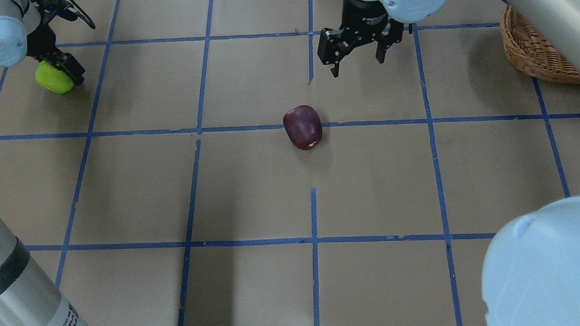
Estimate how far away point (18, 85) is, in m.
0.971
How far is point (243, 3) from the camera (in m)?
1.035
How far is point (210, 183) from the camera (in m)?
0.841
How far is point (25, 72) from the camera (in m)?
0.978
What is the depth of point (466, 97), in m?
0.893
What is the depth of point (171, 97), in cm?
93.8
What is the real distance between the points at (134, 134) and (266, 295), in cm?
44.2
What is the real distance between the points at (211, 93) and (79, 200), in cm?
34.6
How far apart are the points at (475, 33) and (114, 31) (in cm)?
85.4
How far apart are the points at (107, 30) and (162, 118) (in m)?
0.302
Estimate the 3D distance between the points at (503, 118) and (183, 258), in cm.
69.8
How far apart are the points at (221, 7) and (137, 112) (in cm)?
33.2
